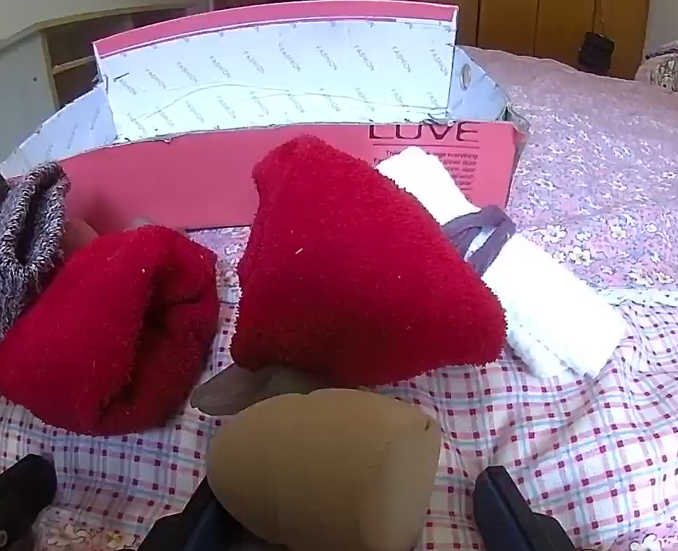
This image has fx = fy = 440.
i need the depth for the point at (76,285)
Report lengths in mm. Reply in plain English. Along the camera's viewing axis, the point at (76,285) is 124 millimetres out.
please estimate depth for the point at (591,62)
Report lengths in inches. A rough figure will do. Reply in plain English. The point at (591,62) sits 86 inches from the camera.
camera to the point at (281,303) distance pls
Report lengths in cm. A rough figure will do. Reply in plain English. The point at (281,303) is at a depth of 12 centimetres.
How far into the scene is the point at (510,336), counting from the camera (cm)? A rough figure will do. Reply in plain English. Measured from the camera, the point at (510,336) is 13 centimetres away.
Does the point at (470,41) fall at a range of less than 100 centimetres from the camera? no
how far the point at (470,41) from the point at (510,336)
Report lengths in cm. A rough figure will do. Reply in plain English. From the point at (470,41) to the point at (510,336) it is 276 centimetres.
